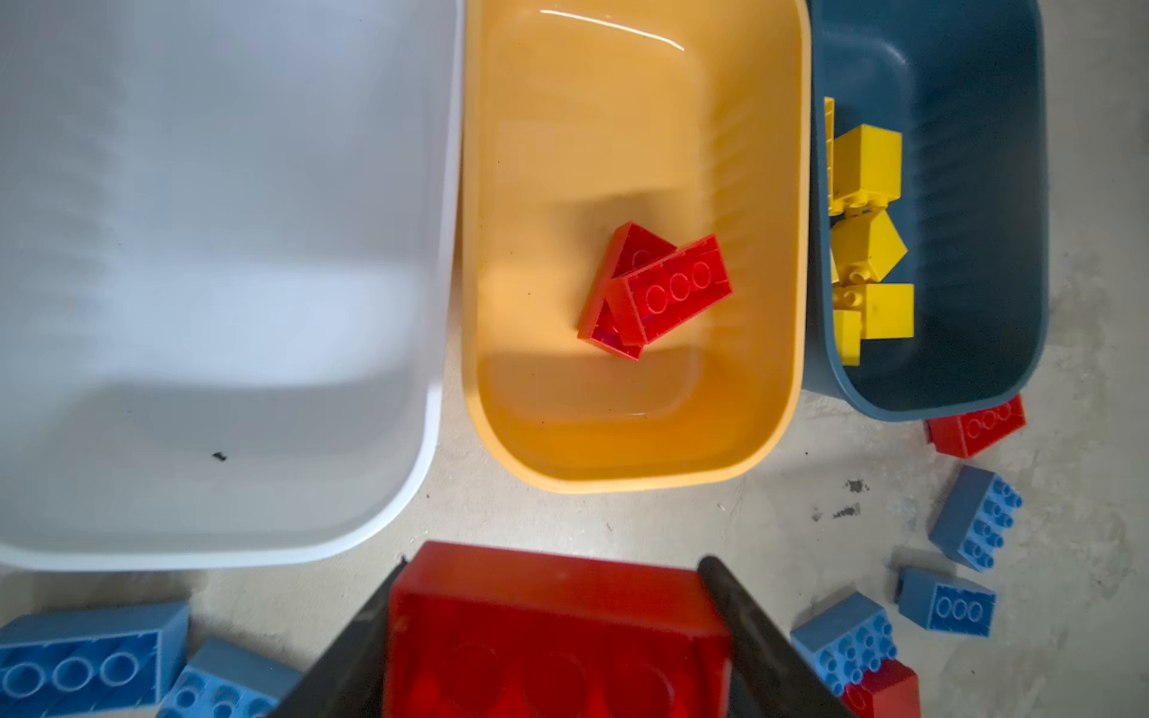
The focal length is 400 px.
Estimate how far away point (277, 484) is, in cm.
18.9
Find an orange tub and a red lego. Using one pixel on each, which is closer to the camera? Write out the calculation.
Orange tub: pixel (640, 108), depth ≈ 23.9 cm
Red lego: pixel (520, 634), depth ≈ 7.4 cm
Compare the depths: 7.4 < 23.9
Closer: red lego
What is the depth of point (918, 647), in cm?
30.8
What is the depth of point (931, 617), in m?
0.285
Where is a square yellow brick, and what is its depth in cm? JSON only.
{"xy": [883, 303], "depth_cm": 24.7}
